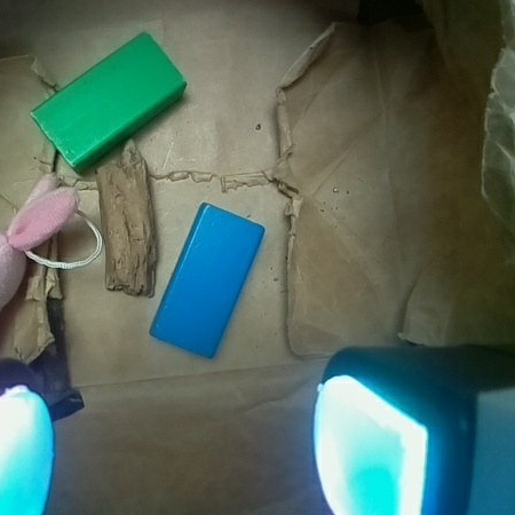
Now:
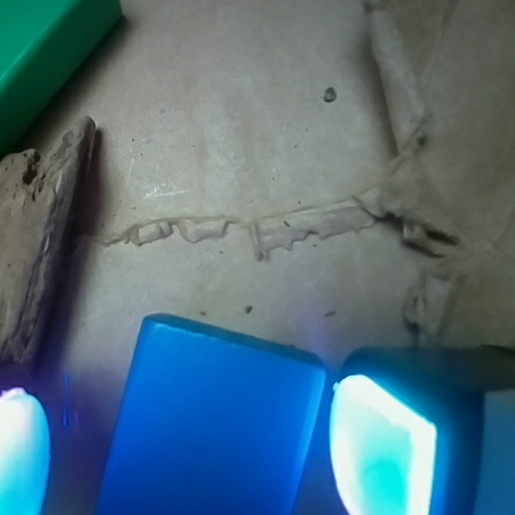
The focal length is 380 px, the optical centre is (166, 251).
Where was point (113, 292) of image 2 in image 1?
[159, 200]
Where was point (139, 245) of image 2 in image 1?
[172, 181]
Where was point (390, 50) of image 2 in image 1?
[283, 119]
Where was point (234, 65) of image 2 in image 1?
[222, 108]
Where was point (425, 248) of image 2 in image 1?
[285, 193]
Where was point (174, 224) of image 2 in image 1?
[189, 173]
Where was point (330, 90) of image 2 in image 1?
[258, 125]
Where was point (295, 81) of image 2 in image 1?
[246, 120]
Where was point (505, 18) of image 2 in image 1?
[332, 108]
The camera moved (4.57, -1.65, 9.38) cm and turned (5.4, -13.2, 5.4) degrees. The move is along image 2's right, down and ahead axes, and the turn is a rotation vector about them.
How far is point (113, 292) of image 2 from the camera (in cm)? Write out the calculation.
In image 1: (159, 200)
Lens distortion: small
With the camera's turn undone = (159, 200) rotated by (-5.4, 13.2, -5.4) degrees = (244, 232)
Disparity in x = 244 - 113 = 131 px
Pixels from centre = 244 - 166 = 78 px
Depth = (focal length * move right - pixels from centre * move ahead) / disparity = (380 * 4.57 - 78 * 9.38) / 131 = (1736.6 - 731.64) / 131 = 1004.96 / 131 = 7.7 cm
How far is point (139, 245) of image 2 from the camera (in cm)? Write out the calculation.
In image 1: (172, 181)
Lens distortion: small
With the camera's turn undone = (172, 181) rotated by (-5.4, 13.2, -5.4) degrees = (256, 212)
Disparity in x = 256 - 139 = 117 px
Pixels from centre = 256 - 166 = 90 px
Depth = (focal length * move right - pixels from centre * move ahead) / disparity = (380 * 4.57 - 90 * 9.38) / 117 = (1736.6 - 844.2) / 117 = 892.4 / 117 = 7.6 cm
